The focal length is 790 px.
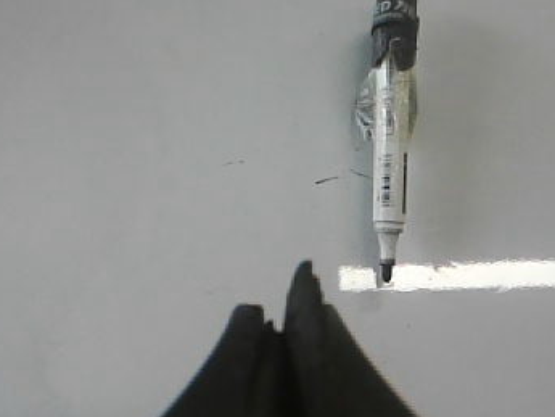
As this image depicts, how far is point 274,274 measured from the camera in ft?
1.212

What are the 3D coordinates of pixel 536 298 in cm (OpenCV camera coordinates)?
(12.0, 4.2, 36.6)

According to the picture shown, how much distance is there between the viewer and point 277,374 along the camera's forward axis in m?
0.117

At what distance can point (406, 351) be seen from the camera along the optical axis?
0.363 metres

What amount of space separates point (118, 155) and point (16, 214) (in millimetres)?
55

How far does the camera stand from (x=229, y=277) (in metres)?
0.369

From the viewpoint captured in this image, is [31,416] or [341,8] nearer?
[31,416]

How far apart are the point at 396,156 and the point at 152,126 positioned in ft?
0.391

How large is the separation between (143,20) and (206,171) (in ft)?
0.275

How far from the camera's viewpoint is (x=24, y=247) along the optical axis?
0.373 metres

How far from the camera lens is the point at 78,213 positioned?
1.231 feet

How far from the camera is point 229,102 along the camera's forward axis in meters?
0.384

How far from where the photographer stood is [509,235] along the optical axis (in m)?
0.371

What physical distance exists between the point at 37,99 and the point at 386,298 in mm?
194

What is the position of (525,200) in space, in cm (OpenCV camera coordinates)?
(11.8, -0.4, 37.4)

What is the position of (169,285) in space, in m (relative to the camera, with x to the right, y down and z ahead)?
(-0.050, 0.036, 0.369)

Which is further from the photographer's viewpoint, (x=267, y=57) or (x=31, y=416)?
(x=267, y=57)

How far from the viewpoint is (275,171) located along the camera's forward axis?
0.378 m

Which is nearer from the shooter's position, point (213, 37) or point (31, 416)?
point (31, 416)

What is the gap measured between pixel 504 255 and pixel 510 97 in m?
0.077

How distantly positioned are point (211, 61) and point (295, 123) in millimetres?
52
